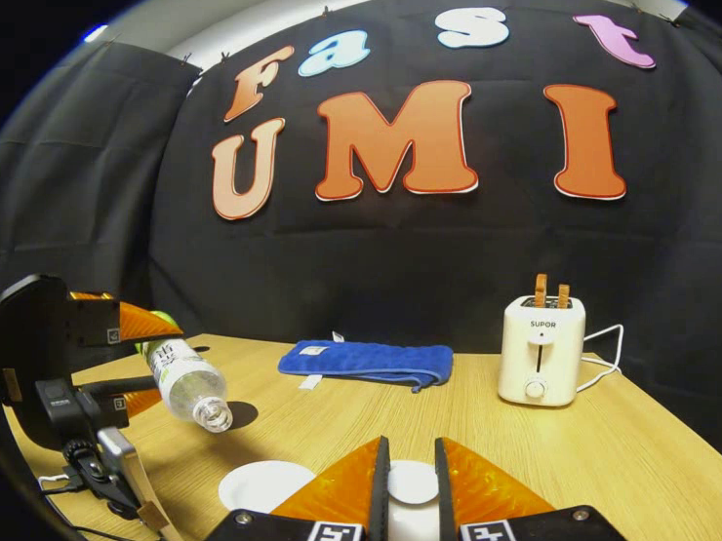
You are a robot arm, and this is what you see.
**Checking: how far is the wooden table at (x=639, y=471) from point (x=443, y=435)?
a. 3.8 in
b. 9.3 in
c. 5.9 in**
b

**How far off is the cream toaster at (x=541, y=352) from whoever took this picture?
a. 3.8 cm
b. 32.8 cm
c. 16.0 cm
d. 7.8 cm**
b

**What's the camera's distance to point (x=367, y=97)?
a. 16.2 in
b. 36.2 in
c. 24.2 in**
c

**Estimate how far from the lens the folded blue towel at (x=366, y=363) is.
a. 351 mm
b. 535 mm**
b

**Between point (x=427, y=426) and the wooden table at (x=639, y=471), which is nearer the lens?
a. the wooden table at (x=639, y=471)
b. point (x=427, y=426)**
a

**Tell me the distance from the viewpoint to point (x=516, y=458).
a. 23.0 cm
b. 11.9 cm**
a

